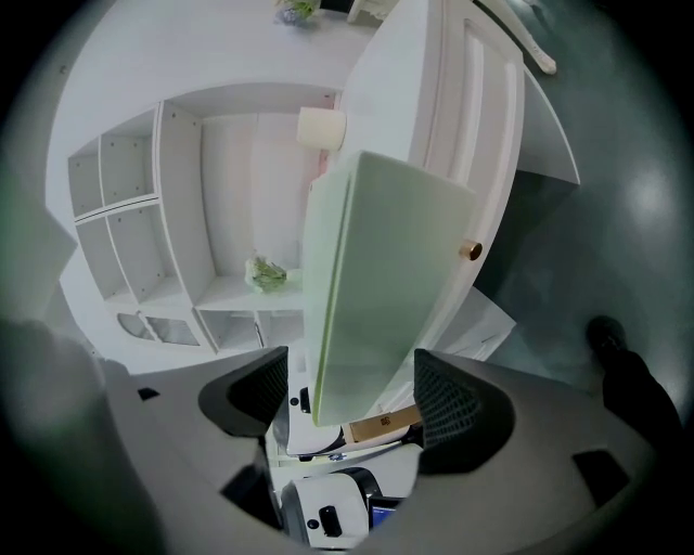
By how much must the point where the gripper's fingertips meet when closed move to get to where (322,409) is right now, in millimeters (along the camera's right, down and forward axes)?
(-16, 68, 17)

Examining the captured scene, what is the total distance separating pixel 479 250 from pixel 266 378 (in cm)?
19.2

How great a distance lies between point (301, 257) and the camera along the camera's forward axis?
28.94 inches

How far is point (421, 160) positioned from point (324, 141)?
10.79 inches

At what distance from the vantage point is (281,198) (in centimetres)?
58.8

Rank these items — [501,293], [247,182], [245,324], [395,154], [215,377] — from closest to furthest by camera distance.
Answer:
[215,377] → [395,154] → [247,182] → [501,293] → [245,324]

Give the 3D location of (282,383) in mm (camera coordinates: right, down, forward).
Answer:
(-35, 57, 75)

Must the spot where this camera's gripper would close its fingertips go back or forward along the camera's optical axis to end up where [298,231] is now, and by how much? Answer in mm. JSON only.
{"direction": "forward", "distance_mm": 564}

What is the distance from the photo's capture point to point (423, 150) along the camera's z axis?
10.0 cm

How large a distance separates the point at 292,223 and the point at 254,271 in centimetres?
25.3

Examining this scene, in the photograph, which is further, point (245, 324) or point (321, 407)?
point (245, 324)

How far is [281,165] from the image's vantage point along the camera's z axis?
52.6 centimetres

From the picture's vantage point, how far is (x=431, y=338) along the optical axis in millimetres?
247

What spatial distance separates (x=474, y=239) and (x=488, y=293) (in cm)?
75.6

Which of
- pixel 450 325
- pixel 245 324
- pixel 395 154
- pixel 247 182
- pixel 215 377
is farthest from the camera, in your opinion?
pixel 245 324

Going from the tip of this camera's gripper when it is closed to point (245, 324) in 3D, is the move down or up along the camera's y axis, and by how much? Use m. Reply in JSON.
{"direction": "down", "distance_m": 0.207}

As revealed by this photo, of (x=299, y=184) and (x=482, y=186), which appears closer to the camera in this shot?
(x=482, y=186)

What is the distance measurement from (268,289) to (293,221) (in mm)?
298

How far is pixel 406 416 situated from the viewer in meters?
0.584

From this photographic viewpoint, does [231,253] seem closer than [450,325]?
No

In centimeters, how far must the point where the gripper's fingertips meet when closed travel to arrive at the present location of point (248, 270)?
55.3

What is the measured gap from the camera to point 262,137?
0.454 meters

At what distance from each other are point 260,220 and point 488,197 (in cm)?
71.1

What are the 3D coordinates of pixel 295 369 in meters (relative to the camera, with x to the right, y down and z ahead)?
(-0.378, 0.669, 1.053)

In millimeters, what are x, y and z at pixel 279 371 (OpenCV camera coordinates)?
(-35, 48, 72)

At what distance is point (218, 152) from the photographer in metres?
0.432

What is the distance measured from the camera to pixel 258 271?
542 mm
